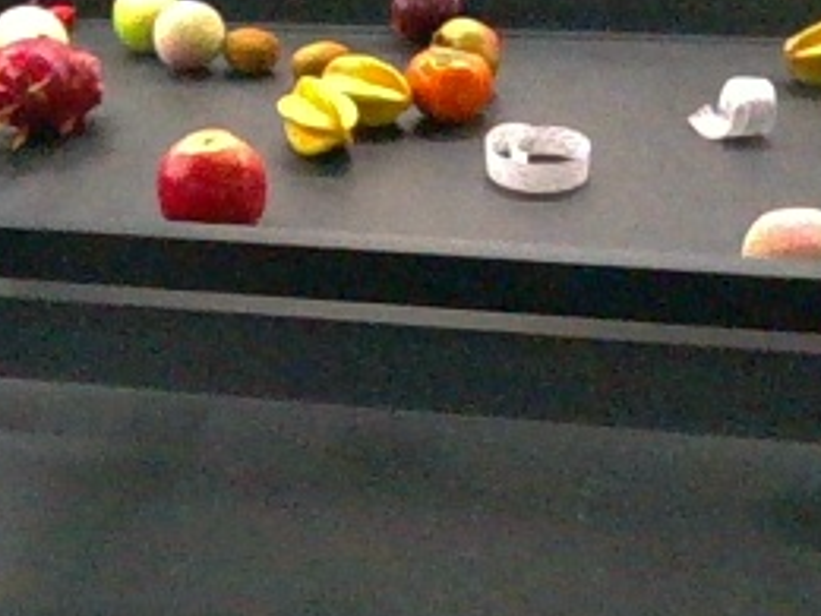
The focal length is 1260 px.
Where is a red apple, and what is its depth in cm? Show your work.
Pixel: (213, 172)
Endpoints: (159, 176), (266, 176)
Span in pixels = 266 − 159 = 107 px
Physical span ≈ 8.9 cm
Distance = focal length × physical span ÷ span in pixels = 1260 × 8.9 ÷ 107 = 104.8 cm
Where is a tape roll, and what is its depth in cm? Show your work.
Pixel: (535, 162)
Endpoints: (487, 159), (588, 159)
Span in pixels = 588 − 487 = 101 px
Physical span ≈ 9.1 cm
Distance = focal length × physical span ÷ span in pixels = 1260 × 9.1 ÷ 101 = 113.5 cm
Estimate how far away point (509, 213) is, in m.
1.088
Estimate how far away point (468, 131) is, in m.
1.241
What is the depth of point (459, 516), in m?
0.749
